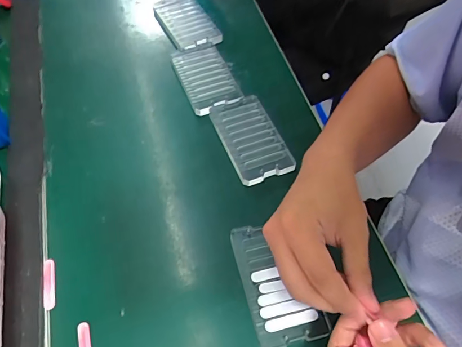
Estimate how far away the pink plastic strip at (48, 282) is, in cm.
38.2
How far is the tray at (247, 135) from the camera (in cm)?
47.6
